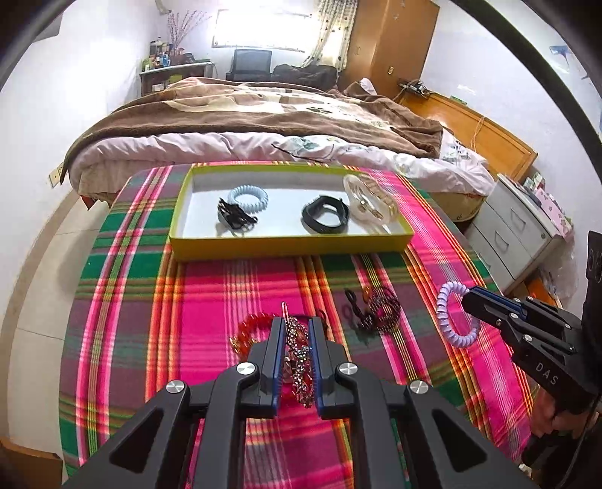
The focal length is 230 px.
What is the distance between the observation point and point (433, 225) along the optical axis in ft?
1.16

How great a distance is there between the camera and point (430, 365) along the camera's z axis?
0.19 meters

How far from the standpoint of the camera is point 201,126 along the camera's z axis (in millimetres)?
573

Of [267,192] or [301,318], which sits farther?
[267,192]

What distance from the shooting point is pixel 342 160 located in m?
0.65

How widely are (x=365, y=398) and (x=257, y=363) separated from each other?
4.3 centimetres

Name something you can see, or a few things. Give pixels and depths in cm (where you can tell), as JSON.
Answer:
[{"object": "black band", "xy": [325, 218]}, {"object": "blue spiral tie", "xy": [248, 195]}, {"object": "dark beaded bracelet", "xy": [375, 314]}, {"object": "yellow-rimmed tray", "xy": [286, 244], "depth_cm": 22.8}, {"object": "black clip", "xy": [232, 218], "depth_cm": 25.1}, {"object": "bed", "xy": [263, 124], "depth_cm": 67.6}]

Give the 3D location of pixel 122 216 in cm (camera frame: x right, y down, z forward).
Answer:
(-24.0, -6.4, 24.3)

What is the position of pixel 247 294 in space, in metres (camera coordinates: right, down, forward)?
(-0.047, 0.029, 0.208)

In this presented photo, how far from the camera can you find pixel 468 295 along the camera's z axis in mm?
146

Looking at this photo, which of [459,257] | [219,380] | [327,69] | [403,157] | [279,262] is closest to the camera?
[219,380]

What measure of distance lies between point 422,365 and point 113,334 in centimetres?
29.0

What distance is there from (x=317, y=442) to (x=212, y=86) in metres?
1.41

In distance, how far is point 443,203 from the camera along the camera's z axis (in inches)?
33.57

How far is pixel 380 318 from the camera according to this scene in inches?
8.16

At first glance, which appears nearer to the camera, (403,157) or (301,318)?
(301,318)

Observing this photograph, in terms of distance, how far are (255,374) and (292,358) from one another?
4.5 cm

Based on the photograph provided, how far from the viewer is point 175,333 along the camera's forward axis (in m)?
0.17
